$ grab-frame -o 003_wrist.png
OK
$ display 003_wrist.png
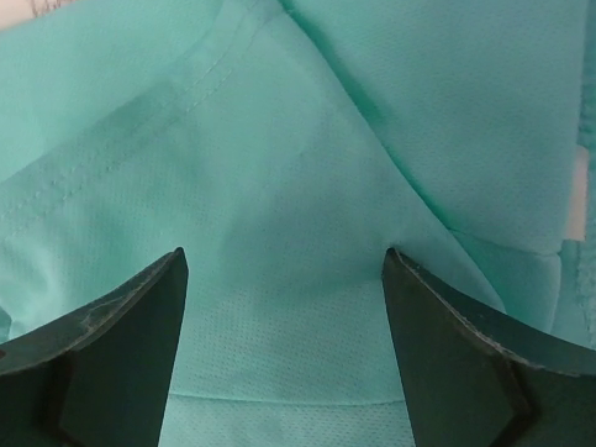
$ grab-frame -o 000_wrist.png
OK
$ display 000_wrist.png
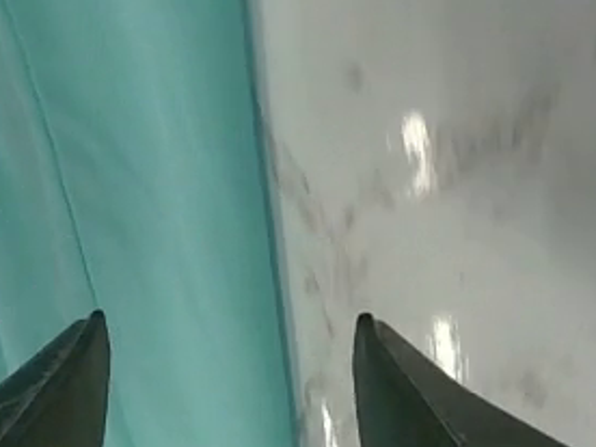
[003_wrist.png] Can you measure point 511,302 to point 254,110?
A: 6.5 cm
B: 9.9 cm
B: 9.9 cm
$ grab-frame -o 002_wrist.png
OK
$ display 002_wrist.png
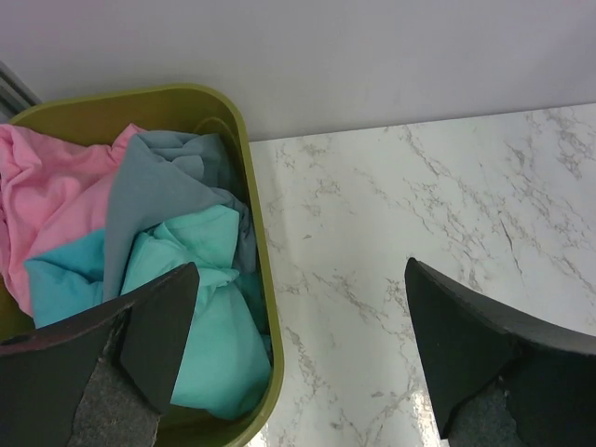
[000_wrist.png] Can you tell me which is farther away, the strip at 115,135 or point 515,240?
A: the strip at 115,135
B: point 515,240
A: the strip at 115,135
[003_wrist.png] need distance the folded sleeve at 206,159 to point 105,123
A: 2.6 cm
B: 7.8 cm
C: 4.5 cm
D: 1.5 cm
C: 4.5 cm
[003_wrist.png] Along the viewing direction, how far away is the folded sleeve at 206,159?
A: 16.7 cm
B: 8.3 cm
A: 16.7 cm
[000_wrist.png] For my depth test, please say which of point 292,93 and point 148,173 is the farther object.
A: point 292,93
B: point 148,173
B: point 148,173
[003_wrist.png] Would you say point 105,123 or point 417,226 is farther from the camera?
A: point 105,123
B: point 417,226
A: point 105,123
